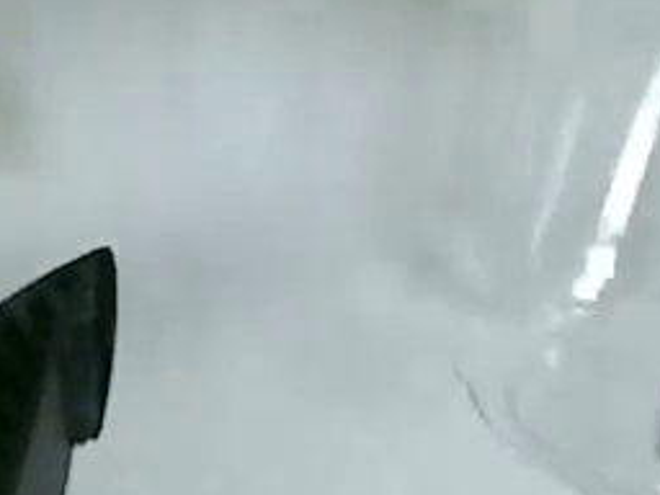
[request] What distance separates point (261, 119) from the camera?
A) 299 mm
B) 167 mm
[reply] B)
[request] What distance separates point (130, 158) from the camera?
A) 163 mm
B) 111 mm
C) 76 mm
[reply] A)
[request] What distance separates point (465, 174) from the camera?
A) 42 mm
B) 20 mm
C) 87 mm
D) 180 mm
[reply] D)
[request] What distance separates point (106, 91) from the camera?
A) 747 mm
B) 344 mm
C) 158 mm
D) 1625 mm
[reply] C)
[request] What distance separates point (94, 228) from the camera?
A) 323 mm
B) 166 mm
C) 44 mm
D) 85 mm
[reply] B)
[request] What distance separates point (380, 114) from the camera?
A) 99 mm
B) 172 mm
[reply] B)
